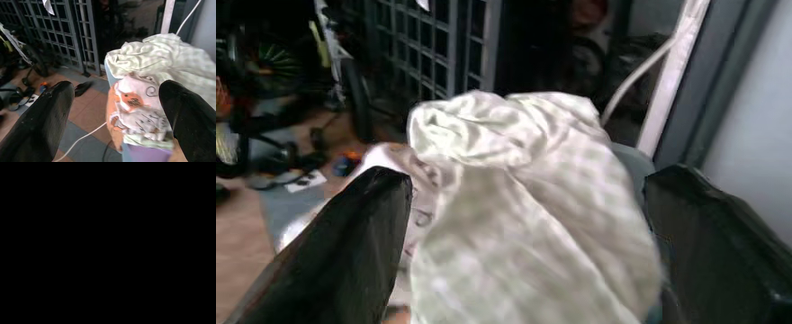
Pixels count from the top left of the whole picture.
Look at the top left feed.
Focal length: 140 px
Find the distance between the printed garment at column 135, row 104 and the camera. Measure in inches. 11.5 inches
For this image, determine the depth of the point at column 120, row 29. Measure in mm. 1020 millimetres
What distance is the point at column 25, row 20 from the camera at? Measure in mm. 1230 millimetres
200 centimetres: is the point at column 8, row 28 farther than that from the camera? no
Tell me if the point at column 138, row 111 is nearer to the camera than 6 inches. no
